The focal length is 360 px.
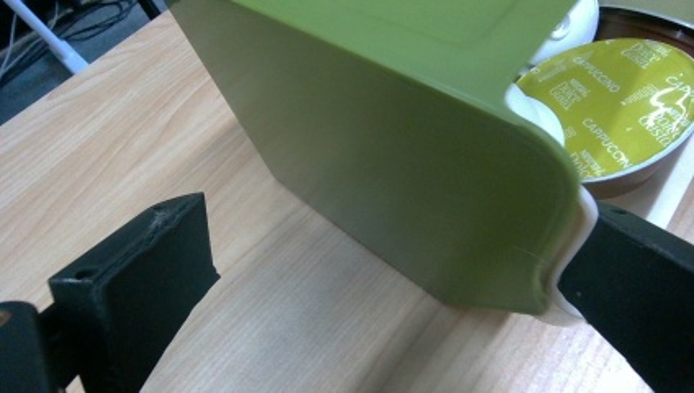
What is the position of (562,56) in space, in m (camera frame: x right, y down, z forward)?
(0.077, -0.050, 0.126)

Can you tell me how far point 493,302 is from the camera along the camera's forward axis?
120 millimetres

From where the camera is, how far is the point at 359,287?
178 millimetres

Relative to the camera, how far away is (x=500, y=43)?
6.6 cm

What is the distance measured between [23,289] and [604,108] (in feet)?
1.00

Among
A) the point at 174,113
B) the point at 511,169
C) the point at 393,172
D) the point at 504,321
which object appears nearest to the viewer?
the point at 511,169

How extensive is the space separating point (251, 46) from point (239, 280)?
12.8 centimetres

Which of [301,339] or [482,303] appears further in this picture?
[301,339]

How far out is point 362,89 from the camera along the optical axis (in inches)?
3.09

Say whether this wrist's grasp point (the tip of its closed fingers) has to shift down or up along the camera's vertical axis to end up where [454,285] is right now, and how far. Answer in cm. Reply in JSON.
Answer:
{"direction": "down", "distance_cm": 2.6}

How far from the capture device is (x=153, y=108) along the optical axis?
0.27 metres

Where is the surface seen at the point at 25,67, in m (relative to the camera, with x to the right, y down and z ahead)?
(-1.339, -0.537, 1.470)

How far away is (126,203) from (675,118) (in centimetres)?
27.2

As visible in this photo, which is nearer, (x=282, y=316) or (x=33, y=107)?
(x=282, y=316)

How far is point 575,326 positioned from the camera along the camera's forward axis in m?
0.15

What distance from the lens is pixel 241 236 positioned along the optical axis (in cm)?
20.3

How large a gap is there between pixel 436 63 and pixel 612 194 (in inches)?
3.46

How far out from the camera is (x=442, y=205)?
9.3 cm

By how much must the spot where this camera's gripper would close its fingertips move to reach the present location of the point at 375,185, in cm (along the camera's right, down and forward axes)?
(0.0, -1.1, 0.2)

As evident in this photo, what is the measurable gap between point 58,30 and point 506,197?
2.07 meters

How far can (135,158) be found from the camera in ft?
0.81

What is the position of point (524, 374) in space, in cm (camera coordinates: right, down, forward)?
(7.5, 7.5, 14.8)

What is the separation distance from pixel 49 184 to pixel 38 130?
6.5cm

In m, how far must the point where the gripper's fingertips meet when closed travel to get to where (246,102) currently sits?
0.07

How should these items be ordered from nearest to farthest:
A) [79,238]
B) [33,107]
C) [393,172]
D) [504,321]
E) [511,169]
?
[511,169]
[393,172]
[504,321]
[79,238]
[33,107]

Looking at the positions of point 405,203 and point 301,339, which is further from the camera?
point 301,339

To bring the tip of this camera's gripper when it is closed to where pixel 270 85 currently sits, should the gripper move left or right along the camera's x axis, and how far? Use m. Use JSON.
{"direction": "left", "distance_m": 0.034}
